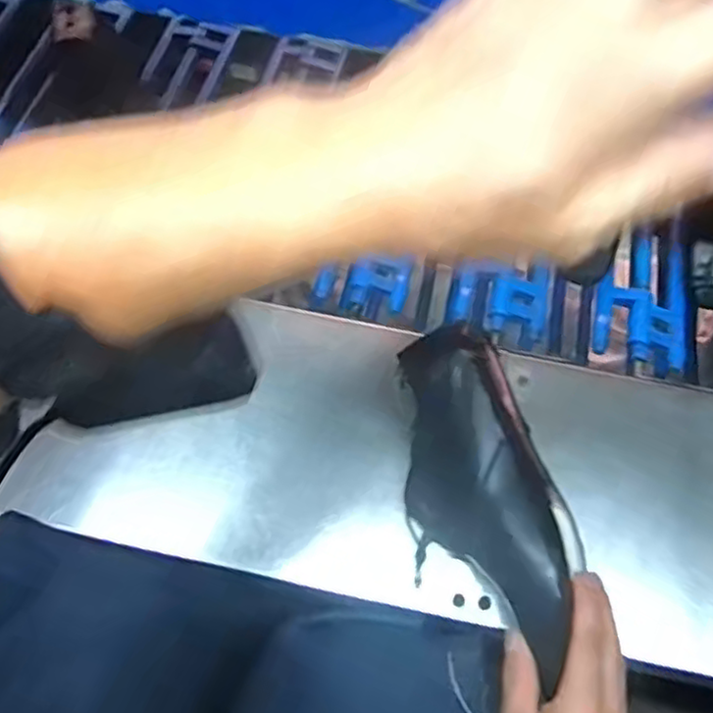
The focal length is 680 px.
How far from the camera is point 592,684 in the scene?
0.440 metres

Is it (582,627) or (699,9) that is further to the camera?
(582,627)

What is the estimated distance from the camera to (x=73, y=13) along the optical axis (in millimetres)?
751

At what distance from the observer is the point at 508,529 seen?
48.5 centimetres

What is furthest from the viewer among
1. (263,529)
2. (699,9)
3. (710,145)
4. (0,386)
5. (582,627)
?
(263,529)

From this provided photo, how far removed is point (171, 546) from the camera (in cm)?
59.1

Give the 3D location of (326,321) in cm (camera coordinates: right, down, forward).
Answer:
(-2.7, -3.5, 64.5)

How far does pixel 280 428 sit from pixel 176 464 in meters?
0.092

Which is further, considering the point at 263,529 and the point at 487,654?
the point at 263,529

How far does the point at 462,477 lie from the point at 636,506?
0.604ft

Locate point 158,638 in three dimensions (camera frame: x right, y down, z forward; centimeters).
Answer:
(-14.2, 20.3, 52.6)

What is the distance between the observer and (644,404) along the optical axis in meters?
0.597

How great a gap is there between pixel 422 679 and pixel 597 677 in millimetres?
115

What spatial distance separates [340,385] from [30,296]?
44.4 cm

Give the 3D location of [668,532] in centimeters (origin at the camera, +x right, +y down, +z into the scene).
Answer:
(26.6, 14.8, 56.8)

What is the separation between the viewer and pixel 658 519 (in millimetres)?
574

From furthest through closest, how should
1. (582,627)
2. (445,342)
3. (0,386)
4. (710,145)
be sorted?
(445,342) → (582,627) → (0,386) → (710,145)

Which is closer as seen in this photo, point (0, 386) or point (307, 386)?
point (0, 386)

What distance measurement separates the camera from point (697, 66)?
152mm

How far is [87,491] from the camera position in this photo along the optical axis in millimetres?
594

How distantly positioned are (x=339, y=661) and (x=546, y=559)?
0.522 ft

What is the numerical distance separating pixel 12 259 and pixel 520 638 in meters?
0.413

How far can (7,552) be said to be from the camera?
1.758 feet
